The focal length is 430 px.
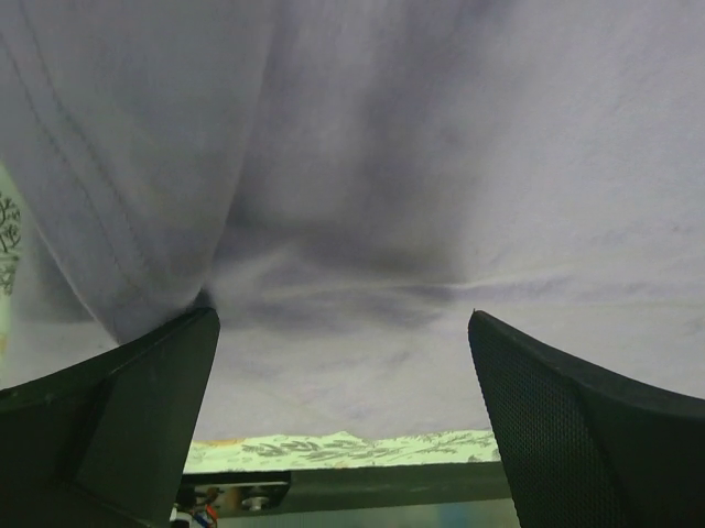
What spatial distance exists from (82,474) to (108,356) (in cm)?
3.0

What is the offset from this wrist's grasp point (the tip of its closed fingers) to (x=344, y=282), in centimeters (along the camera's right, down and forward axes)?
(0.1, -1.3, 0.3)

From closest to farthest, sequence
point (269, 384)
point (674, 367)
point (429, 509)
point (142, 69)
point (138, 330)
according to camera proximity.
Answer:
point (142, 69)
point (138, 330)
point (269, 384)
point (674, 367)
point (429, 509)

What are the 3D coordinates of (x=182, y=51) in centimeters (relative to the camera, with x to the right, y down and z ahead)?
(-3.3, -4.5, 8.8)

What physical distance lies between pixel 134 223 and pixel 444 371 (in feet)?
0.520

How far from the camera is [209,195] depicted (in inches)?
4.55

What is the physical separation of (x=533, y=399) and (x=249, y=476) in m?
0.259

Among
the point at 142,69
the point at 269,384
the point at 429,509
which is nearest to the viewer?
the point at 142,69

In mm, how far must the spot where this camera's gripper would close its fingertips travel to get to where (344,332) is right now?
29

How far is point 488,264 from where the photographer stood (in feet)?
0.510

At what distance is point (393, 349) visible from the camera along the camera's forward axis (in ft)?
0.631

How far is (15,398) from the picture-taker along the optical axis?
0.072 meters

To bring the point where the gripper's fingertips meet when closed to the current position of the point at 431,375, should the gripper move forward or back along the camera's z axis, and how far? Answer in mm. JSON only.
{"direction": "forward", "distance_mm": 66}

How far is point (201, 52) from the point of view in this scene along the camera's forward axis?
8.9 centimetres

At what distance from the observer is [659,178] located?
134 millimetres

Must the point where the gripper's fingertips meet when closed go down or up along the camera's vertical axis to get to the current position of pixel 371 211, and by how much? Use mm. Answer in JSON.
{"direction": "up", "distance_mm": 35}

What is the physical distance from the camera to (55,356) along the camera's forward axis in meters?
0.162

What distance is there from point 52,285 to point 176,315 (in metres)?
0.039

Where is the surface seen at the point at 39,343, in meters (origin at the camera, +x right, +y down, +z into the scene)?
(-0.112, 0.028, 0.157)

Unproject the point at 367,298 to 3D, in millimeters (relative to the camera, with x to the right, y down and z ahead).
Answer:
(9, 11, 162)

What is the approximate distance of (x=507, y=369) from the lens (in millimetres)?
113

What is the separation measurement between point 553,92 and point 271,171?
0.074 meters

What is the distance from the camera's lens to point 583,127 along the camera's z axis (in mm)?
116

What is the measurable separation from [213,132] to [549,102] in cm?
8.4

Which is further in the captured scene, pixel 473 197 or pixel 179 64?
pixel 473 197

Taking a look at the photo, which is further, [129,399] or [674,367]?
[674,367]
